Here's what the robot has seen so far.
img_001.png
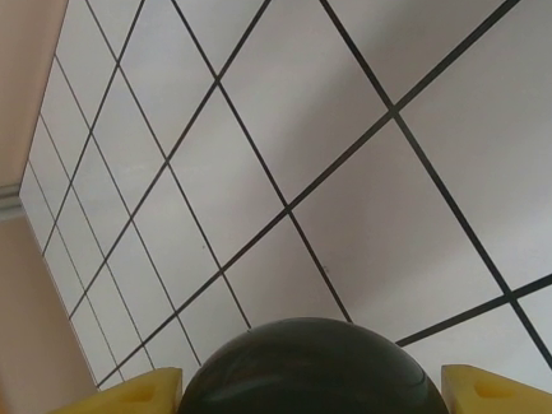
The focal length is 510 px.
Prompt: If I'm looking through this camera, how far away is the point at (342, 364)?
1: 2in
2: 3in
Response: 2

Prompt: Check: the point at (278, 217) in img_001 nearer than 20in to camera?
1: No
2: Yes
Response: 2

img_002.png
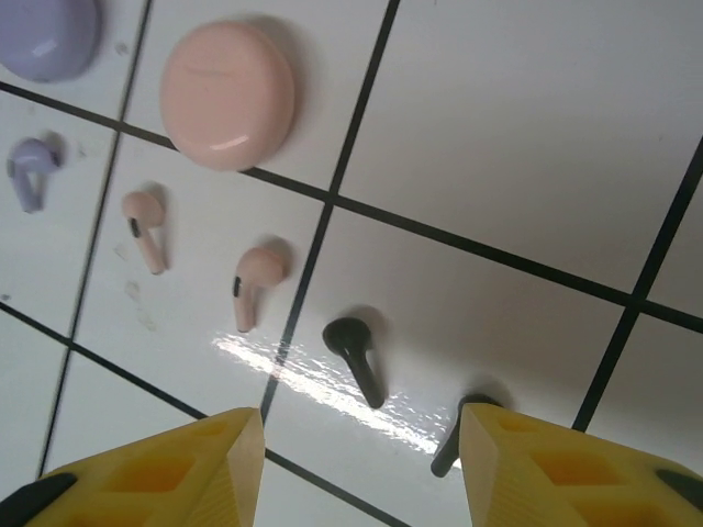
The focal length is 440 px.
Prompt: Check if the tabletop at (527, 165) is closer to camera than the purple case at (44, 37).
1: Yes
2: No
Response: 1

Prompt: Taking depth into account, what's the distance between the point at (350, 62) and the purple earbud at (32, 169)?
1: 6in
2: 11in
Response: 1

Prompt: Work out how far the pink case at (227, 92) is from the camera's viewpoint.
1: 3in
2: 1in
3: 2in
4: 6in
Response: 4

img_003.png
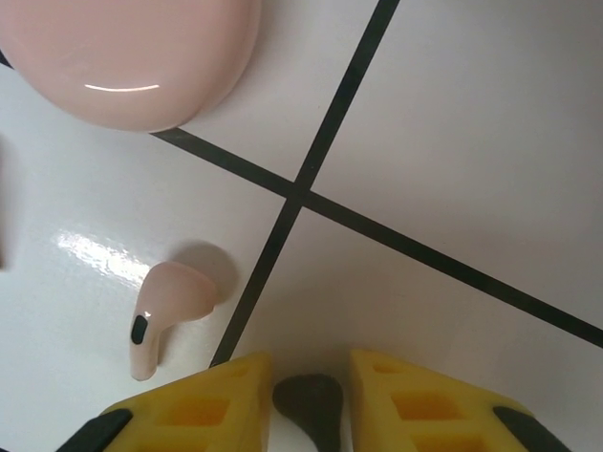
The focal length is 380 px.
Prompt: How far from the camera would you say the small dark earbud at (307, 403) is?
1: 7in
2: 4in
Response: 2

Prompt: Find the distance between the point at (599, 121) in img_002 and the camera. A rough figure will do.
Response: 5in.

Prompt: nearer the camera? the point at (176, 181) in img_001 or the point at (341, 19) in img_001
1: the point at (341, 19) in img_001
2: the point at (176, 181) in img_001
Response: 1

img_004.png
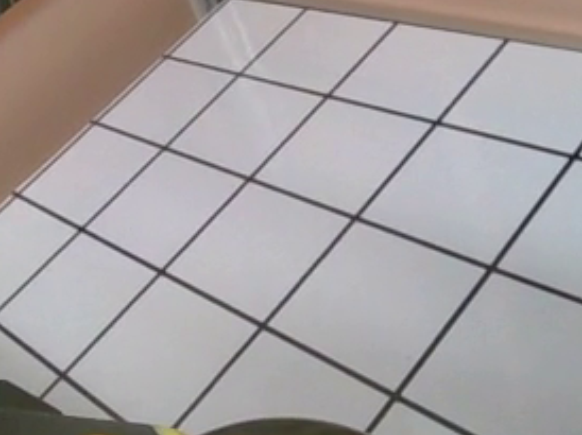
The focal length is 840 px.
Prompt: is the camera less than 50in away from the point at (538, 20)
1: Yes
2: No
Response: 1

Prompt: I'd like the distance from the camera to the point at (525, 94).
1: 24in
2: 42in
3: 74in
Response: 1

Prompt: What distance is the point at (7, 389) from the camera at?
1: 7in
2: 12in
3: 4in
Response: 1

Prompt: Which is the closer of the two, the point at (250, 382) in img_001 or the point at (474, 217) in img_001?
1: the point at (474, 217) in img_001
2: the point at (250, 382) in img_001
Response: 2

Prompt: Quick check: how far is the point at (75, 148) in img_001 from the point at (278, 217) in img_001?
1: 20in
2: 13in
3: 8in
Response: 2

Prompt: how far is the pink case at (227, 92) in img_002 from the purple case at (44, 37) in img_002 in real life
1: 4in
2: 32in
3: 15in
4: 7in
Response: 1

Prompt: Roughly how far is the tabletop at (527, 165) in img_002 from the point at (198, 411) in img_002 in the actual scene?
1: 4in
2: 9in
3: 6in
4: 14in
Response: 3

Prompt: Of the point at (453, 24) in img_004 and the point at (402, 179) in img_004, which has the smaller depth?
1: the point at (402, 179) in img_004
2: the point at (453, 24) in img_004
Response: 1

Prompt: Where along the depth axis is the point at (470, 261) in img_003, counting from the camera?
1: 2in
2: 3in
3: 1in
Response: 2

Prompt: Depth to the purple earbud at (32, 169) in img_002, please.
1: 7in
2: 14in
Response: 1

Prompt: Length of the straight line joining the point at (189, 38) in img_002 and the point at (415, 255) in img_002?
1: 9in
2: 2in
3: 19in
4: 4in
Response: 4

